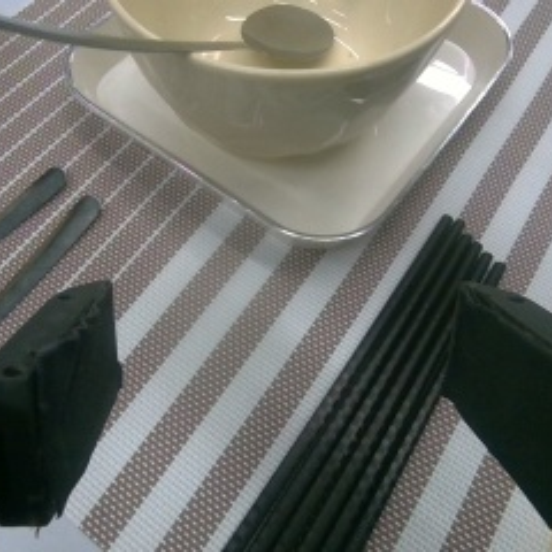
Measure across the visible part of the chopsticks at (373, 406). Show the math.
Real size ≈ 3.0 cm
Edges: (337, 382), (417, 436)
Size in pixels = √((417 − 337)² + (436 − 382)²) = 97 px
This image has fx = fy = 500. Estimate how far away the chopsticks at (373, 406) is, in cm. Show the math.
Depth = focal length × real size / size in pixels = 500 × 3.0 / 97 = 15.5 cm
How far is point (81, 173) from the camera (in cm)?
20.6
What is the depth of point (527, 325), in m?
0.077
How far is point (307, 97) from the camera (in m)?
0.143
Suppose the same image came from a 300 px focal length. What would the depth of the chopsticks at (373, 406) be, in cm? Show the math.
Depth = focal length × real size / size in pixels = 300 × 3.0 / 97 = 9.3 cm
